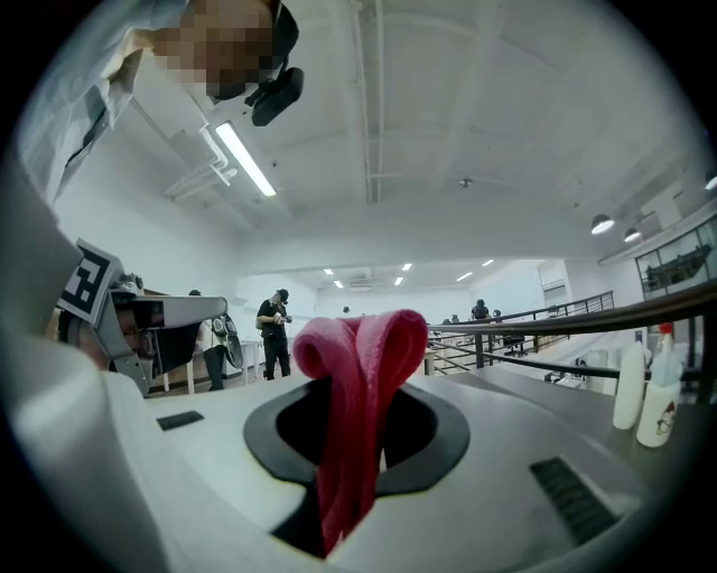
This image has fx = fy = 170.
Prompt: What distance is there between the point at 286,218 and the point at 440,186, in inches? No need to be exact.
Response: 122 inches

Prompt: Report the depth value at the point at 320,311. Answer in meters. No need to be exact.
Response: 5.79 meters

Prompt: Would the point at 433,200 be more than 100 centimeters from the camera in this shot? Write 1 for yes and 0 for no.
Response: 1

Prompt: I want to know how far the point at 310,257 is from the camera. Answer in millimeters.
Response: 3034 millimeters

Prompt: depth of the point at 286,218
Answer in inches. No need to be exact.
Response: 126 inches

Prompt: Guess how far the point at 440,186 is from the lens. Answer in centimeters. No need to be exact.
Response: 273 centimeters

